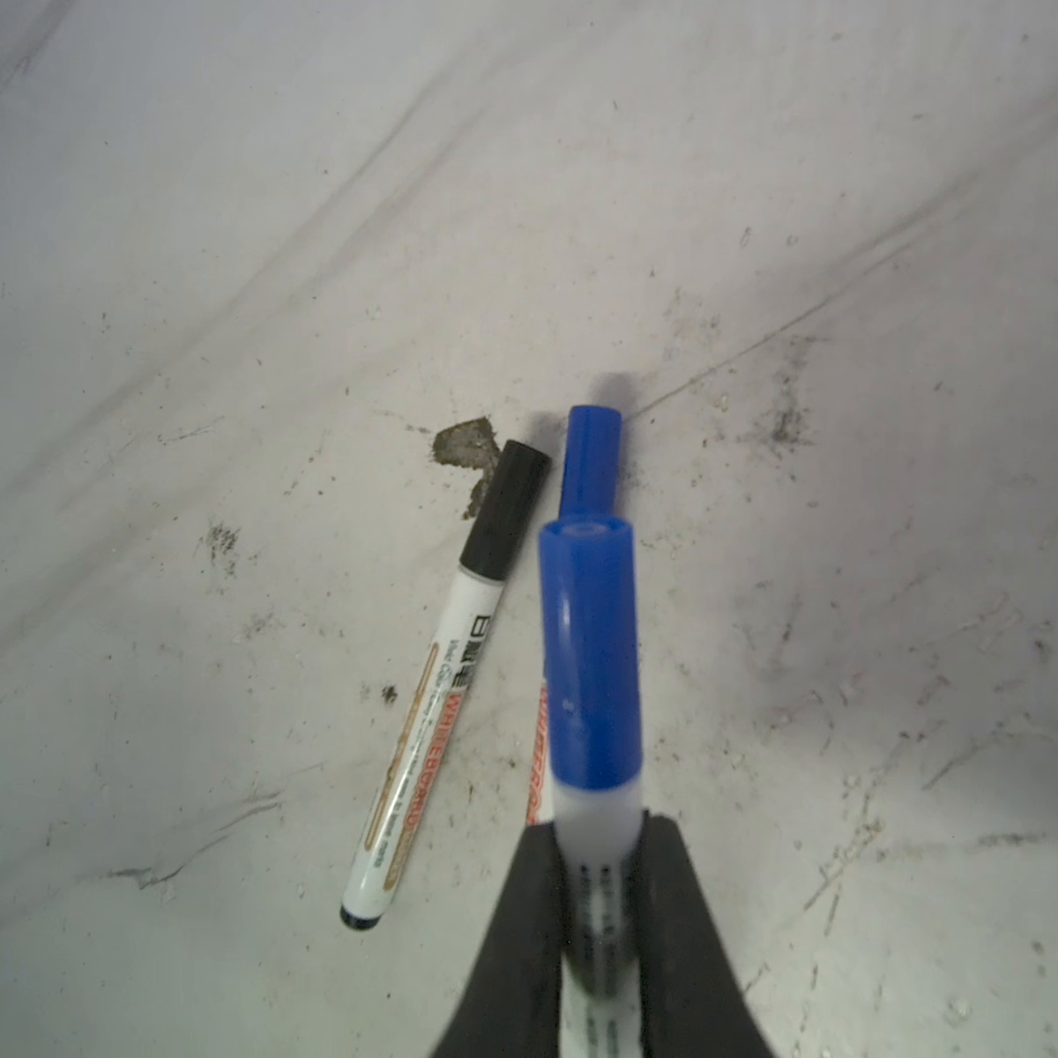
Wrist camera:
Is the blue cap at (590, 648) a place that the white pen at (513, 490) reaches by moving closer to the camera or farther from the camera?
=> closer
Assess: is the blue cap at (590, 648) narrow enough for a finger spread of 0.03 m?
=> yep
